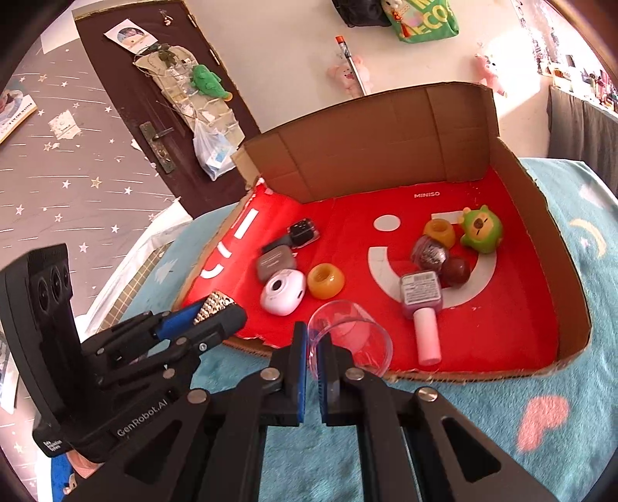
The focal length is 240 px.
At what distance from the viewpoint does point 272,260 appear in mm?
283

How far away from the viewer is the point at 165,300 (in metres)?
0.389

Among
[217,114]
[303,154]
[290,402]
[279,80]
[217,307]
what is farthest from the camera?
[279,80]

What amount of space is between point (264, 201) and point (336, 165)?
0.130 m

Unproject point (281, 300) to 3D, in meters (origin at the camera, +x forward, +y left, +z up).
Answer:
(0.229, 0.028, -0.031)

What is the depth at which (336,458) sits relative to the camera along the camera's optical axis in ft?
0.431

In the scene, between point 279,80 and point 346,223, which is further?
point 279,80

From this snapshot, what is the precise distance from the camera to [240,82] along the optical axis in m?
1.068

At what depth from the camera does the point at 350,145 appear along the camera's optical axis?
0.931 feet

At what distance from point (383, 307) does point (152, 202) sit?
33.10 inches

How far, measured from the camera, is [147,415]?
0.070 meters

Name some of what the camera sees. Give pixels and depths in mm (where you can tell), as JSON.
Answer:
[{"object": "pink bottle", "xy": [420, 304], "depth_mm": 166}, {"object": "hanging pocket organiser", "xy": [185, 92], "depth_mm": 774}, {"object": "clear cup", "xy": [351, 340]}]

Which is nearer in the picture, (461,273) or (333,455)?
(333,455)

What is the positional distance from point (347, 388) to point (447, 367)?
11.4 centimetres

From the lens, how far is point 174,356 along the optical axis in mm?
103

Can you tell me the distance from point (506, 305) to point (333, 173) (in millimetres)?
280

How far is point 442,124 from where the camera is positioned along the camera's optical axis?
8.34 inches

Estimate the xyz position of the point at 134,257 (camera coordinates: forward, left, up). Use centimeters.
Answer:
(63.1, 58.4, 3.7)
